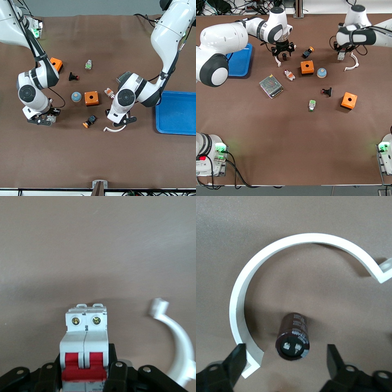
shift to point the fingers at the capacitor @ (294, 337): Right by 0.8 cm, up by 2.9 cm
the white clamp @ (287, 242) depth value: 13.7 cm
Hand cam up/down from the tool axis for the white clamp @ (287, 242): Up
